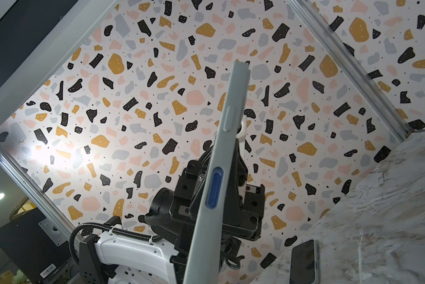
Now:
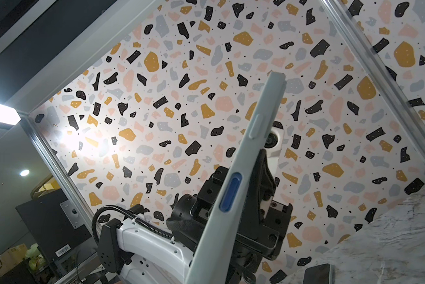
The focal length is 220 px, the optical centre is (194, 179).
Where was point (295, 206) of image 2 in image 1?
[274, 188]
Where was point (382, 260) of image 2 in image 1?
[360, 228]
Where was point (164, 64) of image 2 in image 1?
[129, 64]
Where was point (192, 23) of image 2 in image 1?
[152, 19]
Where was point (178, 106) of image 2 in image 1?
[149, 106]
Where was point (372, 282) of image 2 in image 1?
[353, 250]
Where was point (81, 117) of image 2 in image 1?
[48, 130]
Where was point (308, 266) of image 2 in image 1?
[294, 245]
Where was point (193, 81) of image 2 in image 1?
[161, 78]
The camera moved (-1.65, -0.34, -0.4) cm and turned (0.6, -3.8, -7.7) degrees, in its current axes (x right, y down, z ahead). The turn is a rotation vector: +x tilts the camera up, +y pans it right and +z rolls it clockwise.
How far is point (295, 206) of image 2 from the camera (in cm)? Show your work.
In image 1: (274, 188)
Lens distortion: small
Corrected for the turn = (274, 188) rotated by (-0.6, 3.8, 7.7) degrees = (289, 203)
Parallax in x = 289 - 295 = -6 px, too small to triangulate
Depth ≈ 73.7 cm
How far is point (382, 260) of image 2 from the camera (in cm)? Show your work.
In image 1: (360, 228)
Lens distortion: small, but non-square pixels can throw off triangulation
Depth ≈ 50.5 cm
